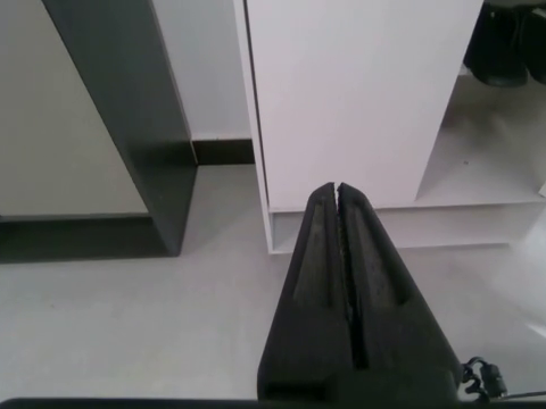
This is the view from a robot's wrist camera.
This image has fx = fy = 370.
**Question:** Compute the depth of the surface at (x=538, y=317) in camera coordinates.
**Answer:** About 61.7 cm.

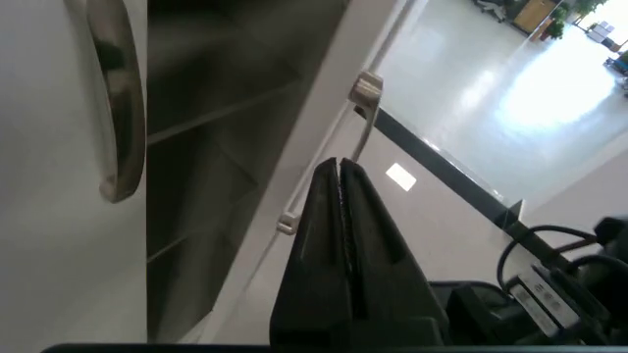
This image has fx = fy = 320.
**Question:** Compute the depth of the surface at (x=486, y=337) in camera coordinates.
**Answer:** About 26.1 cm.

